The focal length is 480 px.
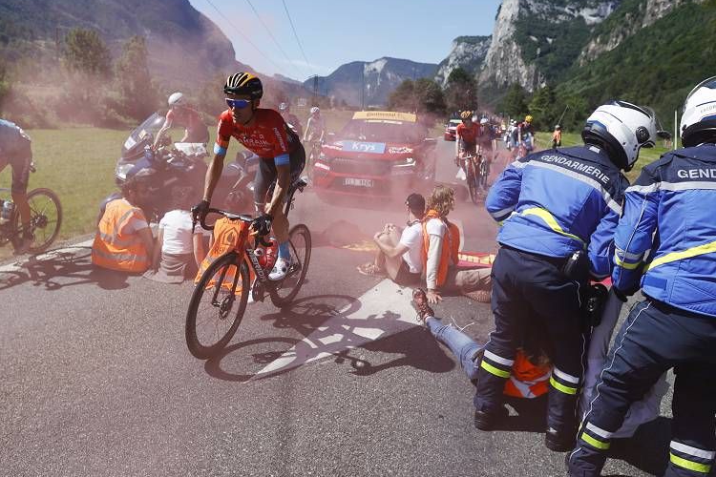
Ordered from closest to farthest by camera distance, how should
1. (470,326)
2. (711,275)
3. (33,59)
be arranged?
(711,275) < (470,326) < (33,59)

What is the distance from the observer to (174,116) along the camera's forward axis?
25.9ft

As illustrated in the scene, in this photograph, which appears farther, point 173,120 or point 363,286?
point 173,120

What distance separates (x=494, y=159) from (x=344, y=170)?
10.9m

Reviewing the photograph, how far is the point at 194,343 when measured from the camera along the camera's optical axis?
3774 millimetres

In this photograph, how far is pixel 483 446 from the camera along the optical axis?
313 centimetres

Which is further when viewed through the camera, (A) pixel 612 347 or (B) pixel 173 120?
(B) pixel 173 120

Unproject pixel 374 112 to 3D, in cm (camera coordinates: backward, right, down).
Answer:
(-1164, 39, -306)

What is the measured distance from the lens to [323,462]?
9.47 ft

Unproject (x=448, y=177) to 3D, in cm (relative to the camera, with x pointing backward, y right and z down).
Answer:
(-1541, 282, -193)

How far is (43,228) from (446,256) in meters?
5.74

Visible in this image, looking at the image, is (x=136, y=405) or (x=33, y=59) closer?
(x=136, y=405)

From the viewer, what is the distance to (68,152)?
57.0 ft

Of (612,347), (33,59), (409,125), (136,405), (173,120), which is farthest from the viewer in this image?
(33,59)

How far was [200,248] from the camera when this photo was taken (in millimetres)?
5656

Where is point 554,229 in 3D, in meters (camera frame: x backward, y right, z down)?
(-2.88, 1.14, -0.06)

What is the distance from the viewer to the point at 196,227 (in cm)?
592

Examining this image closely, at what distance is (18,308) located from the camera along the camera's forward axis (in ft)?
15.4

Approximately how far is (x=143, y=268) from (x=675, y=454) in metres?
5.28

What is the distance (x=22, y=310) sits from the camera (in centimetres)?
466

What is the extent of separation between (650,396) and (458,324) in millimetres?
1968

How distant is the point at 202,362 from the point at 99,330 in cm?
118

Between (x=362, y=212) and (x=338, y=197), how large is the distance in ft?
2.03
